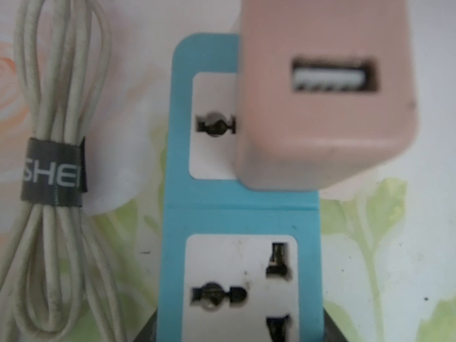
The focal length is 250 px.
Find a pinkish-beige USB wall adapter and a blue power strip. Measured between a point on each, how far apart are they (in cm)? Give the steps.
Pinkish-beige USB wall adapter: at (300, 43), depth ≈ 5.0 cm
Blue power strip: at (208, 206), depth ≈ 7.7 cm
Gap in the image plane ≈ 4.0 cm
Depth gap = 7.7 - 5.0 = 2.7 cm
Distance = sqrt(gap in the image plane^2 + depth gap^2) = sqrt(4.0^2 + 2.7^2) = 4.8 cm
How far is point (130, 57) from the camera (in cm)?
11.8
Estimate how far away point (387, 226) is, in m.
0.114
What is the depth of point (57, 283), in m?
0.100
